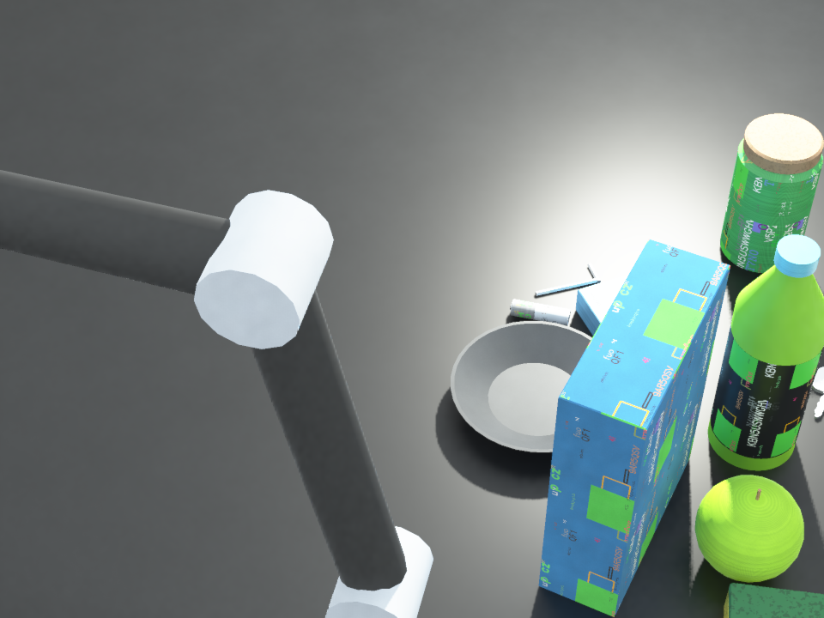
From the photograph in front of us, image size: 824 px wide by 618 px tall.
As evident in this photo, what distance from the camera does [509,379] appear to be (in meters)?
1.237

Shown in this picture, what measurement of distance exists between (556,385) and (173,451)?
1.033 feet

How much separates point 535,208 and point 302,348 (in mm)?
648

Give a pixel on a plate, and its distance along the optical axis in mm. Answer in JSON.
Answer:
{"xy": [517, 381], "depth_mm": 1236}

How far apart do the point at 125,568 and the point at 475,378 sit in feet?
1.046

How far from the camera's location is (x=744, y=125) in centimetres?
147.0

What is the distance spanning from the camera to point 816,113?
4.864 feet

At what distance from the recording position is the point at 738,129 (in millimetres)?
1466

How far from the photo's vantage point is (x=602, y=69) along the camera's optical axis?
1533 mm

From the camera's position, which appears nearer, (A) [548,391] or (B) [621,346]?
(B) [621,346]

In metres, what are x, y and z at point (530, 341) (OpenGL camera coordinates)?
(0.099, -0.027, -1.254)

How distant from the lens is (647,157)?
143.7 centimetres

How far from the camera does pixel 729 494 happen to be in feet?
3.532

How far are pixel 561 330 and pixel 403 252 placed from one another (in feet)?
0.579

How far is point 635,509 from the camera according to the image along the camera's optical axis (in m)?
1.000

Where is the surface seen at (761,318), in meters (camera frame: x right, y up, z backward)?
(0.250, -0.006, -1.074)

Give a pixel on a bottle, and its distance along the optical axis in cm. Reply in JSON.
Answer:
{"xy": [770, 360], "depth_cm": 108.6}

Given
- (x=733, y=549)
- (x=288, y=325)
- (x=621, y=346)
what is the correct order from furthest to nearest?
(x=733, y=549) > (x=621, y=346) > (x=288, y=325)
